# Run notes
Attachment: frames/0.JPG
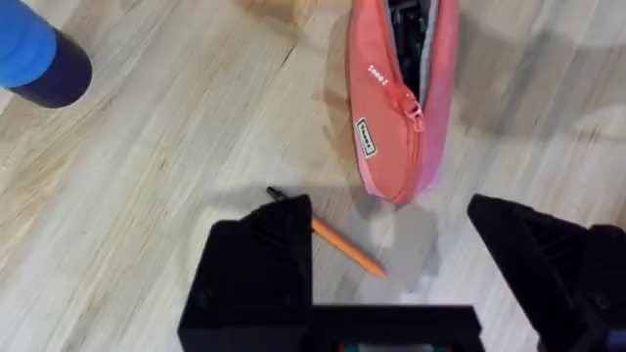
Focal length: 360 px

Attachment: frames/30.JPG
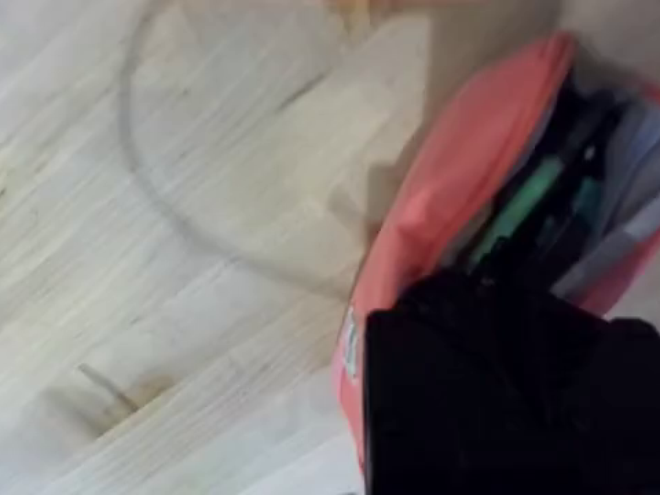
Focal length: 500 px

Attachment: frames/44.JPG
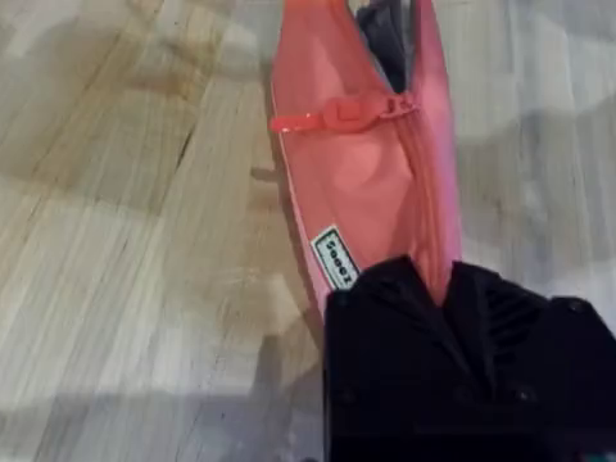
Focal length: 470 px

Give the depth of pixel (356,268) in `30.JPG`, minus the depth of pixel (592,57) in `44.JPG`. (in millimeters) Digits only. -134
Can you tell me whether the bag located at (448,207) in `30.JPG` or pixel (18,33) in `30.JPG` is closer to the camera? bag located at (448,207) in `30.JPG`
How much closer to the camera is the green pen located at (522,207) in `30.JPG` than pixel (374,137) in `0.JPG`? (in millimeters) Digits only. 109
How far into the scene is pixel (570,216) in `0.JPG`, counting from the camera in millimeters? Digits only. 378
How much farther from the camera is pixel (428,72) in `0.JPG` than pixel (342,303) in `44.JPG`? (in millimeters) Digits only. 148
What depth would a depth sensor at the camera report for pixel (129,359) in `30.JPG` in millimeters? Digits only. 316
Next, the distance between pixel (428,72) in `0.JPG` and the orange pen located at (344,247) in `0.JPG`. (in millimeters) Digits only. 181
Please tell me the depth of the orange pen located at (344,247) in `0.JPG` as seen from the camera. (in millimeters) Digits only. 357
